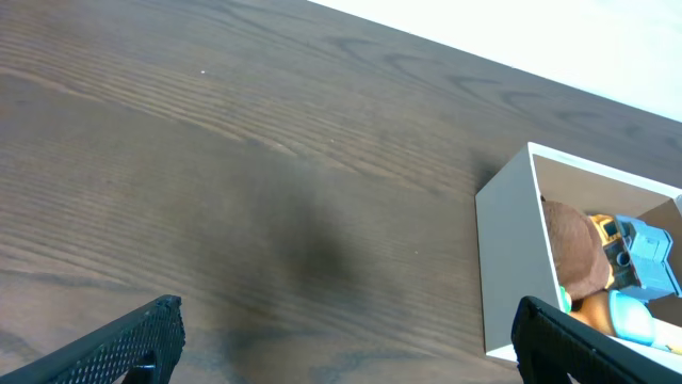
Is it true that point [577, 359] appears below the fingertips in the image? Yes.
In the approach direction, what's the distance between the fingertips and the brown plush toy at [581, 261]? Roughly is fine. Approx. 0.17m.
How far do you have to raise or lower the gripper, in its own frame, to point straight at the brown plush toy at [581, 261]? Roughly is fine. The gripper should go 0.12m down.
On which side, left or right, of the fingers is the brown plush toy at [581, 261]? I'd say right.
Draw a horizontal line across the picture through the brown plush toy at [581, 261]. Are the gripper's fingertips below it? Yes.
